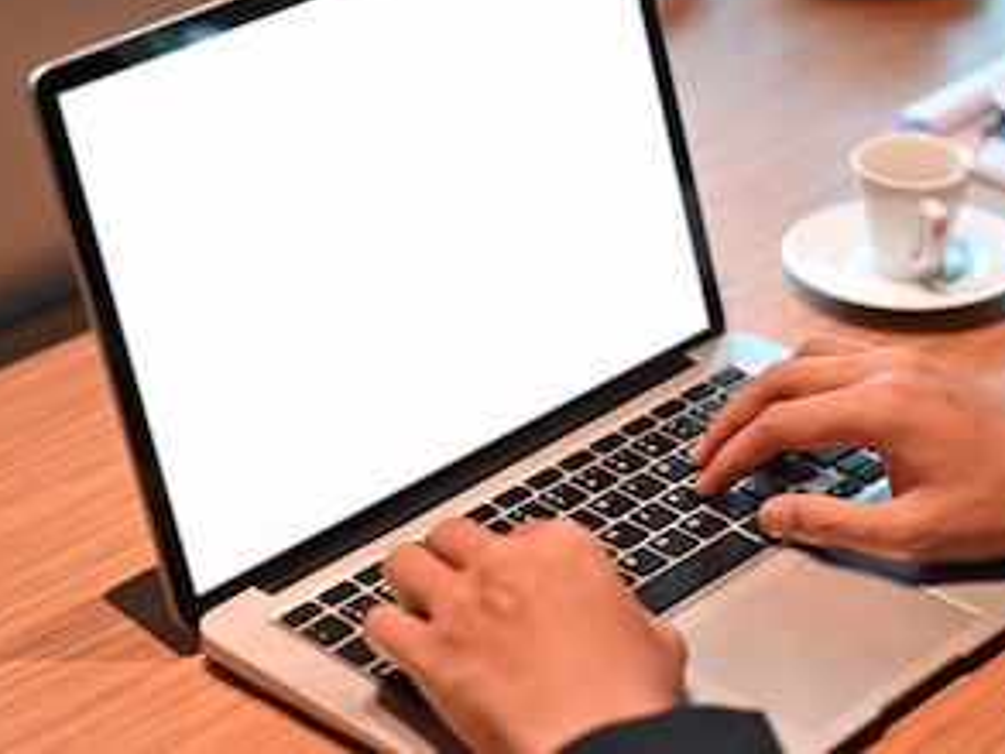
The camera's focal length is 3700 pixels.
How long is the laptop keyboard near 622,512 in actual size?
approximately 0.8 feet
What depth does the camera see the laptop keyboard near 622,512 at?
approximately 5.0 feet
